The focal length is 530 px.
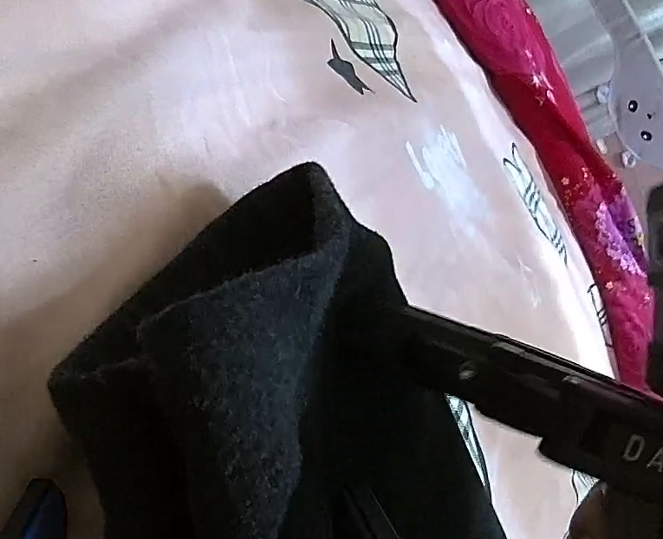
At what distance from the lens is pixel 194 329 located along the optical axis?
9.6 cm

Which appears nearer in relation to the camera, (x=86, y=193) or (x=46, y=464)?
(x=46, y=464)

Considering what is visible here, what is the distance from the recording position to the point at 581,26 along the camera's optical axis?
1450mm

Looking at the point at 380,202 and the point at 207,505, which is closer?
the point at 207,505

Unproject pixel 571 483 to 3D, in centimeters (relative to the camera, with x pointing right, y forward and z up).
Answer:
(24.4, 45.5, -19.0)

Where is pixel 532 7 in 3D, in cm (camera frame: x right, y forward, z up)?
(68.6, 149.8, 84.3)

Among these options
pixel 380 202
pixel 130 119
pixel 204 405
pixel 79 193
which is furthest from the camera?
pixel 380 202

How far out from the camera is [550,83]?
91.0 centimetres

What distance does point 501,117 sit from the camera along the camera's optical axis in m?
0.780

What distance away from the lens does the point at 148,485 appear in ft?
0.342

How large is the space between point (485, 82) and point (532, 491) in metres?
0.643

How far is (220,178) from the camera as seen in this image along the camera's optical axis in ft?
0.619

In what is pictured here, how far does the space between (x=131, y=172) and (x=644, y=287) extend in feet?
3.493

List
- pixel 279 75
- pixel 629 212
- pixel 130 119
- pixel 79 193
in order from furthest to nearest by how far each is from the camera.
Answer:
1. pixel 629 212
2. pixel 279 75
3. pixel 130 119
4. pixel 79 193

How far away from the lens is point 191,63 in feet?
0.648

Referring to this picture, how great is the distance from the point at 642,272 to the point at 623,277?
7.4 centimetres

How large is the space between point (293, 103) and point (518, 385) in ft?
0.537

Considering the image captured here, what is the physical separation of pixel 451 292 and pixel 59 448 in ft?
0.855

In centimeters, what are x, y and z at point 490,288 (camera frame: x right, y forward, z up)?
(12.6, 40.9, -1.2)

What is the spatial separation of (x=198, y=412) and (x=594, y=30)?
5.892 feet

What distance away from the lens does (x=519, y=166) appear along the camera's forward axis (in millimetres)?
726

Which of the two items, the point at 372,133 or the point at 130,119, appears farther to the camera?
the point at 372,133

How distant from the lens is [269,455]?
0.103 metres
